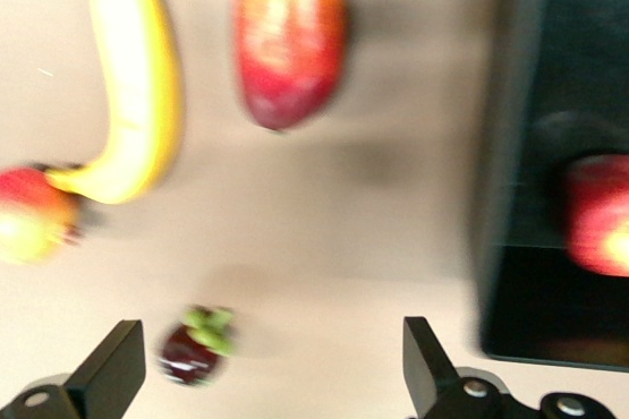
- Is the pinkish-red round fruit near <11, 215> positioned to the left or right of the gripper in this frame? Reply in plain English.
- For alignment with the pinkish-red round fruit near <11, 215>, the direction of travel is left.
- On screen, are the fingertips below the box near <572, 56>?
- Yes.
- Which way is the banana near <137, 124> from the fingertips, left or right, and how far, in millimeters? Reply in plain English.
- The sideways correction needed to align the end effector with the banana near <137, 124> is 105 mm left.
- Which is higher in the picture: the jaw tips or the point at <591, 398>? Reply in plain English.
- The jaw tips are higher in the picture.
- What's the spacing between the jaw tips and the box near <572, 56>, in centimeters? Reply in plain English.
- Measured from the fingertips, the box near <572, 56> is 23.8 cm away.
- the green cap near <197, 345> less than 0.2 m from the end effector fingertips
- No
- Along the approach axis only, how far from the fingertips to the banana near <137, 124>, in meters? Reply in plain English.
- The forward offset of the banana near <137, 124> from the gripper's fingertips along the gripper's pointing direction is 0.145 m.
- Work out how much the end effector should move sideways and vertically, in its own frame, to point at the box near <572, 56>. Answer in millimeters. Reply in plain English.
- To line the gripper up with the box near <572, 56> in its own frame, it should move 174 mm right and 118 mm up.
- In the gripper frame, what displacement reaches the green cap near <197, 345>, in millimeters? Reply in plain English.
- Using the gripper's own axes, the move from the fingertips to the green cap near <197, 345> is 85 mm left, 121 mm down and 216 mm forward.
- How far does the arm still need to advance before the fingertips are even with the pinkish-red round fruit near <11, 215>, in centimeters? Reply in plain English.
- The gripper's remaining advance to be level with the pinkish-red round fruit near <11, 215> is 16.6 cm.
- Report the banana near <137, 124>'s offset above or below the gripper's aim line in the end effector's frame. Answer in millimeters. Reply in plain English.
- The up/down move of the end effector in its own frame that lines it up with the banana near <137, 124> is 76 mm up.
